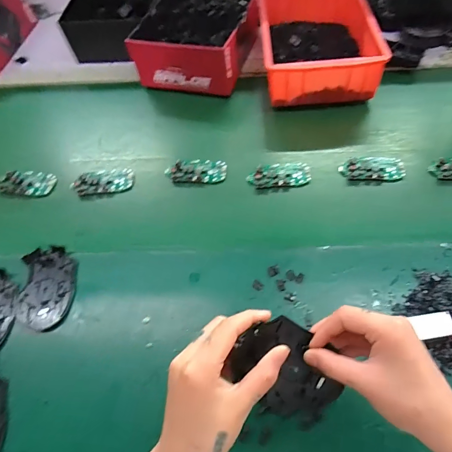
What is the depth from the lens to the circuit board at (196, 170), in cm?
56.6
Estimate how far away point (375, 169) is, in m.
0.551
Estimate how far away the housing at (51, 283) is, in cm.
46.3
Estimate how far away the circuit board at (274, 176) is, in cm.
55.6
